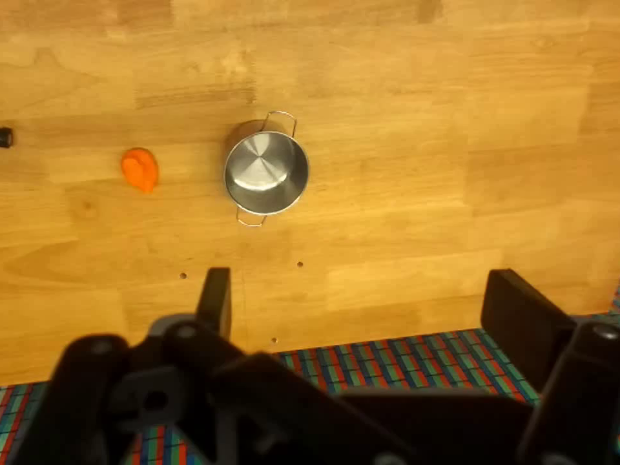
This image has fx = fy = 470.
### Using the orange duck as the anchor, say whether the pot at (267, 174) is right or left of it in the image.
right

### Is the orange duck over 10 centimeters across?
nope

